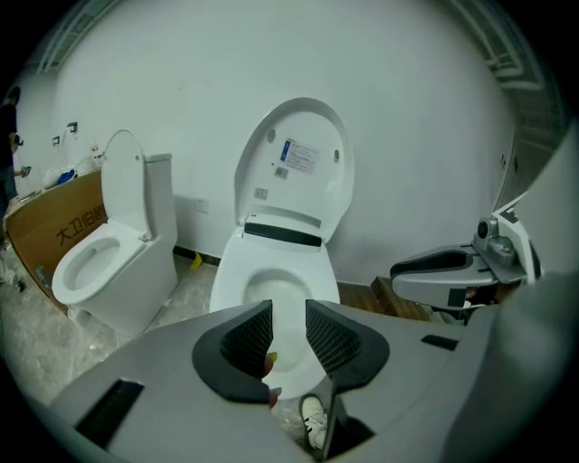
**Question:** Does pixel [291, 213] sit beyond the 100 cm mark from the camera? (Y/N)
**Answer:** N.

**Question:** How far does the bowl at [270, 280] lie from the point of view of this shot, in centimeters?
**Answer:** It's 57.1 cm away.

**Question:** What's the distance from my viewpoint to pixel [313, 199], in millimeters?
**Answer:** 531 mm from the camera.

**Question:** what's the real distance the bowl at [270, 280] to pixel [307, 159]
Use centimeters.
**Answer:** Estimated: 51.9 cm.

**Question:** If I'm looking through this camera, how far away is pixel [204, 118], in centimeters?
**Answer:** Somewhere near 45.7 cm.

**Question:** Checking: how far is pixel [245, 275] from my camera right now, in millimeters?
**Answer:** It's about 380 mm away.

